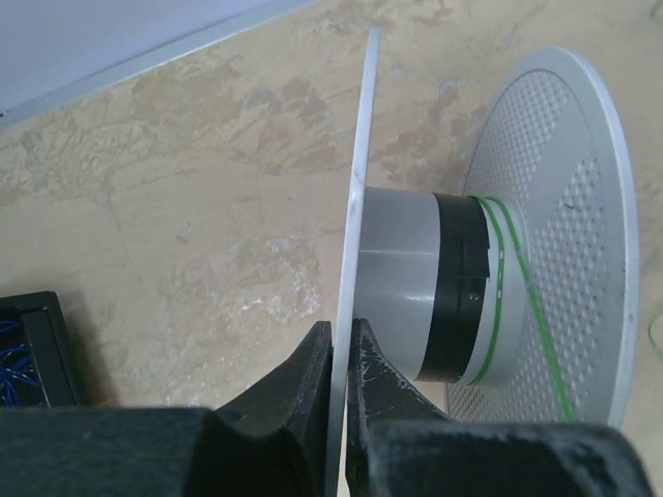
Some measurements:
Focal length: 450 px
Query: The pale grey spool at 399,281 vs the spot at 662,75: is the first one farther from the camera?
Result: no
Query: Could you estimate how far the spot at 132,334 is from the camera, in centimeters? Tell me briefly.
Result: In camera coordinates, the spot at 132,334 has a depth of 40.2 cm.
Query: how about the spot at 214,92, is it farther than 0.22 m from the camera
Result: yes
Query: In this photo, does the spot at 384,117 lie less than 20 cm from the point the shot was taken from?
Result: no
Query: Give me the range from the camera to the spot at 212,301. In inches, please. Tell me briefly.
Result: From the viewpoint of this photo, the spot at 212,301 is 15.5 in away.
